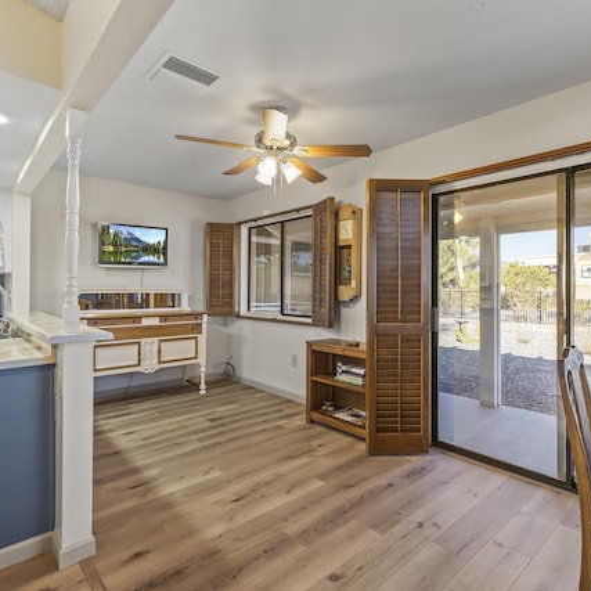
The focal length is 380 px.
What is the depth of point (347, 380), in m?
3.385
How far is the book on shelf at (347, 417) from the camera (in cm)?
339.6
